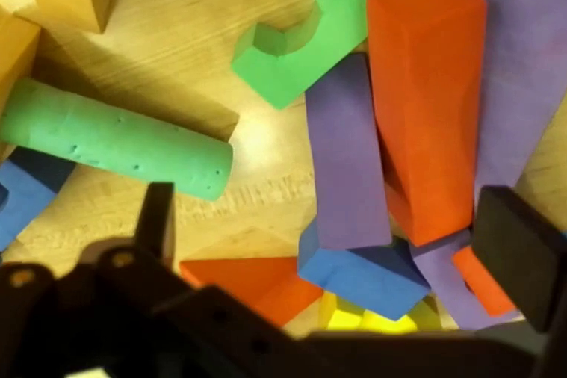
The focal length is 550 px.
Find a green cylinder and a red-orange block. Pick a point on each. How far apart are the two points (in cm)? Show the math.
Green cylinder: pixel (57, 123), depth ~ 29.8 cm
Red-orange block: pixel (426, 11), depth ~ 22.2 cm
Gap in the image plane ~ 17.8 cm
Depth gap = 29.8 - 22.2 = 7.6 cm
Straight-line distance = sqrt(gap in the image plane**2 + depth gap**2) = sqrt(17.8**2 + 7.6**2) = 19.4 cm
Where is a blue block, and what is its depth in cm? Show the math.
Location: (366, 274)
Opposite edges: (300, 238), (428, 293)
Span in pixels = sqrt((428 - 300)**2 + (293 - 238)**2) = 139 px
True span ~ 8.3 cm
Distance from the camera = focal length * true span / span in pixels = 550 * 8.3 / 139 = 32.8 cm
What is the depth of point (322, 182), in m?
0.289
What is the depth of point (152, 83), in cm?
33.1
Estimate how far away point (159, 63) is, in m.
0.324
